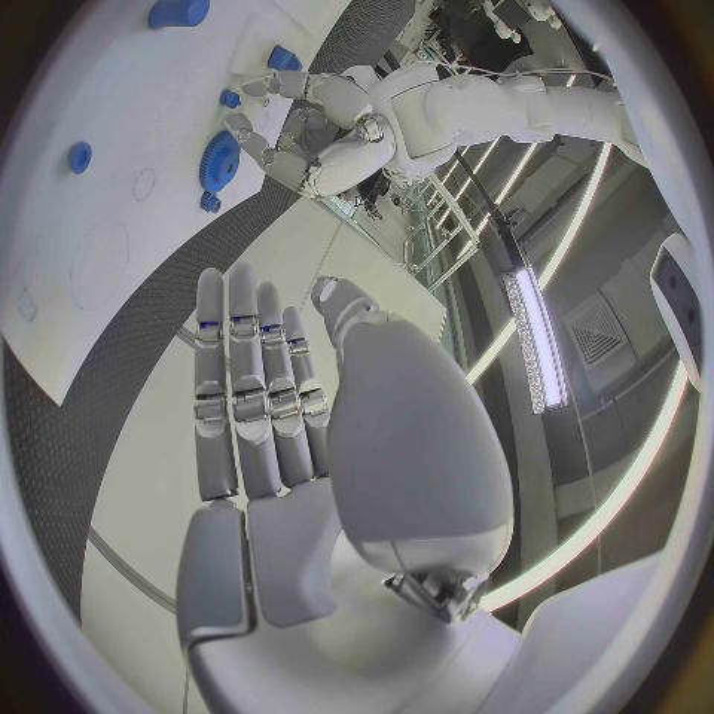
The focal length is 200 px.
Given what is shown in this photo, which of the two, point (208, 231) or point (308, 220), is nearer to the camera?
point (208, 231)

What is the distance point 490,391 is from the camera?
201.8 cm

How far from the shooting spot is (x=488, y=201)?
1.741ft

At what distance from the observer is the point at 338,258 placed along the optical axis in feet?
3.894

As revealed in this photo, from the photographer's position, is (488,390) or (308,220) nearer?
(308,220)

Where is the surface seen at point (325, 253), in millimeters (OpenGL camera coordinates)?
(-153, 495, -1152)

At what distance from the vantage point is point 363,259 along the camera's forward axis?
49.10 inches

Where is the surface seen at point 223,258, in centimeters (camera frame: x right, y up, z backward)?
(-23.9, 14.8, -31.9)

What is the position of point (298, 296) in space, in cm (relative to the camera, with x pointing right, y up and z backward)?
(-29.5, 26.8, -109.9)

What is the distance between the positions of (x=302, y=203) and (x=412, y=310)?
0.943 meters

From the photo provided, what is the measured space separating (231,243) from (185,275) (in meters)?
0.128

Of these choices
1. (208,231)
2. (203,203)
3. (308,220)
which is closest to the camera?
(203,203)

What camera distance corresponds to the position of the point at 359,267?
1.237m

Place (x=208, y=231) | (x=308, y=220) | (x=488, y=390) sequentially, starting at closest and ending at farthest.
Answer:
(x=208, y=231), (x=308, y=220), (x=488, y=390)

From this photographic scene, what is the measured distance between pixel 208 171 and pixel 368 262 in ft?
3.910

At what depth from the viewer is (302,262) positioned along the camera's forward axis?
3.628 feet

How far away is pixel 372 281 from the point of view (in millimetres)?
1275

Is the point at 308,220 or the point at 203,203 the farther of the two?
the point at 308,220

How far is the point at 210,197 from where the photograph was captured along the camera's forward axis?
0.173 meters

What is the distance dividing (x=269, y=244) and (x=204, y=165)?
1010 mm

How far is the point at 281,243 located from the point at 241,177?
92.2 cm

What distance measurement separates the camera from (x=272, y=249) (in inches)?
40.92

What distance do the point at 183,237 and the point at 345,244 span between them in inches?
44.59
